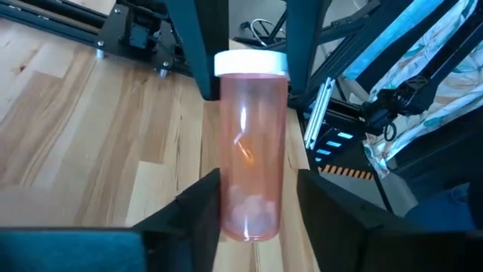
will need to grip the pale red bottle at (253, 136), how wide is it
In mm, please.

26 mm

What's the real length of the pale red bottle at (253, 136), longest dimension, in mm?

73 mm

